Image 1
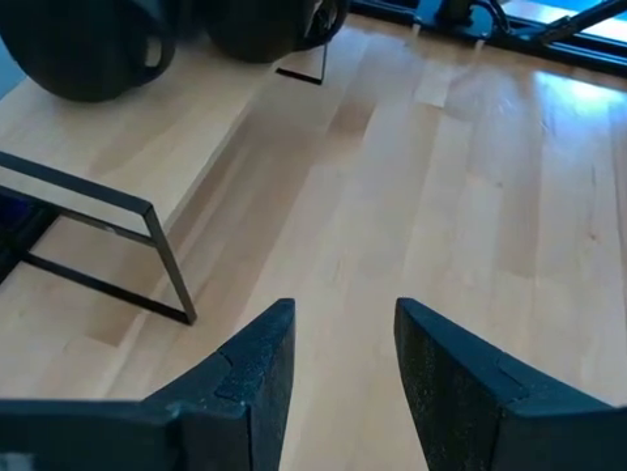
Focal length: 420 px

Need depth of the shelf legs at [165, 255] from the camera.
around 305 millimeters
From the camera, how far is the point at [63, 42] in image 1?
around 295 millimeters
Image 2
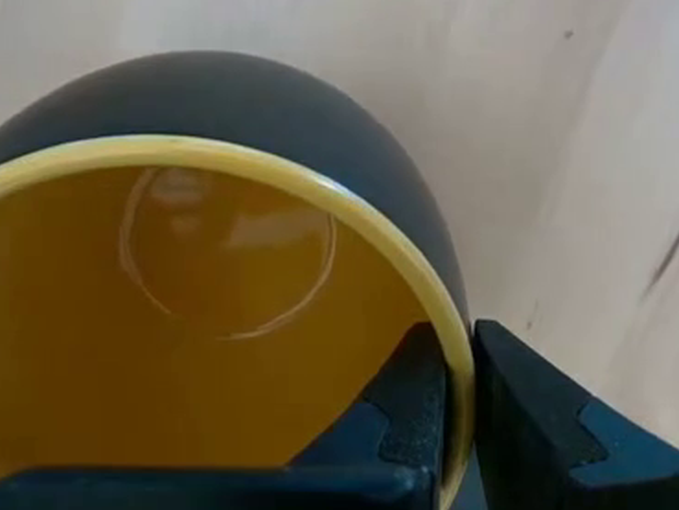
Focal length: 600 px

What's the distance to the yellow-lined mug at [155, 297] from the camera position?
around 168 millimeters
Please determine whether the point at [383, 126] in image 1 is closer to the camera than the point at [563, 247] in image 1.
no
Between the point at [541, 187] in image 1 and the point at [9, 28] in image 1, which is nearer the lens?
the point at [9, 28] in image 1
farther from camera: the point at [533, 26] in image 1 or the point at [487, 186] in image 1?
the point at [533, 26] in image 1
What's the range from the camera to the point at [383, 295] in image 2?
around 148 millimeters
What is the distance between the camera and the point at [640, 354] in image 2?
around 202 millimeters
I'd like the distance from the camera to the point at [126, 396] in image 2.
around 144 millimeters
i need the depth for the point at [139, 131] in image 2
around 77 millimeters
